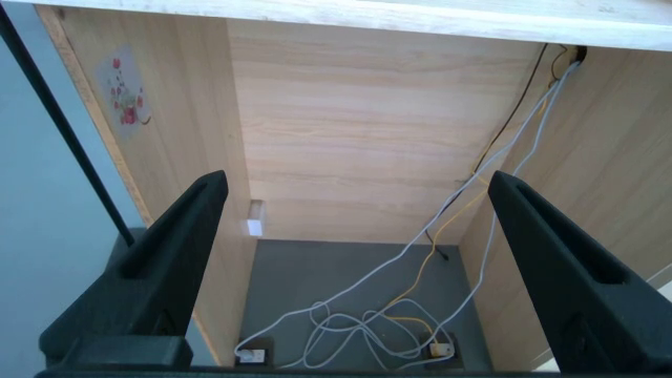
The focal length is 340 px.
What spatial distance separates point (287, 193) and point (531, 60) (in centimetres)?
74.1

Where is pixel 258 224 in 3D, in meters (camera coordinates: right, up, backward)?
(-0.240, -0.071, -1.070)

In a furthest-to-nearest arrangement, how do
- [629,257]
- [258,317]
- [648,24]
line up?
1. [258,317]
2. [629,257]
3. [648,24]

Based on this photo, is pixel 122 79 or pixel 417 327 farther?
pixel 417 327

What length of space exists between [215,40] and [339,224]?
719 millimetres

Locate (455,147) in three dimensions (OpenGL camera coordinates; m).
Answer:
(0.331, 0.150, -0.987)

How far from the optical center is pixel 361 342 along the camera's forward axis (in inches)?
42.43

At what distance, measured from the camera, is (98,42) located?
10.19 inches

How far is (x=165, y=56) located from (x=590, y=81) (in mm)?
816

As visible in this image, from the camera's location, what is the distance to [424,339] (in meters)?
1.096

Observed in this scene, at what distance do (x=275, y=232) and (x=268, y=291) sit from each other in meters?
0.206

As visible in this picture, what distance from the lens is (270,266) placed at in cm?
120.2

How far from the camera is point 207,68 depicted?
597mm

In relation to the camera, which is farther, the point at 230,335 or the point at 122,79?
the point at 230,335

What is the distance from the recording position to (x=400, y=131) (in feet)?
3.104

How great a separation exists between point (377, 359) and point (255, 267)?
0.488 metres

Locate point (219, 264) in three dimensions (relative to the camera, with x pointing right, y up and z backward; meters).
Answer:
(-0.257, -0.138, -0.768)

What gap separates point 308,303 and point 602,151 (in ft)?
2.866

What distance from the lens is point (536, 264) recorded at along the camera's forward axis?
102 mm

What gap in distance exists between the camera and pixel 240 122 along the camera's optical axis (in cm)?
90.7

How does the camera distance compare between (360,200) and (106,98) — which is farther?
(360,200)

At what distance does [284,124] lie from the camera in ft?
3.015

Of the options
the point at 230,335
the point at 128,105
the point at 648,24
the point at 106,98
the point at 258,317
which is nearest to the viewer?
the point at 648,24
